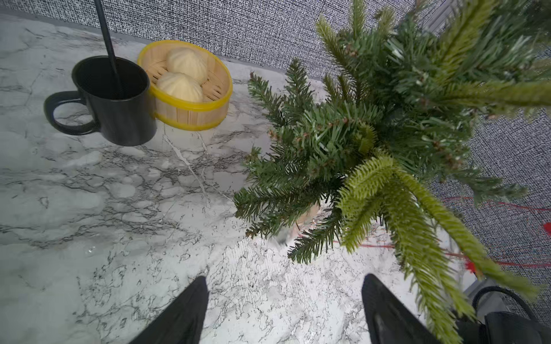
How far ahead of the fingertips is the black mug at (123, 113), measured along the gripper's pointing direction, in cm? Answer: About 21.0cm.
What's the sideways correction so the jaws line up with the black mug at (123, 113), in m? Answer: About 0.218m left.
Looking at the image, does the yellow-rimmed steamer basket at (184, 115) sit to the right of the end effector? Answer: No
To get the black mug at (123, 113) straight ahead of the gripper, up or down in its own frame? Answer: The gripper should go up.
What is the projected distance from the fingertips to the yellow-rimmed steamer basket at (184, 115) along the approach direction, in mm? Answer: Something like 292mm.
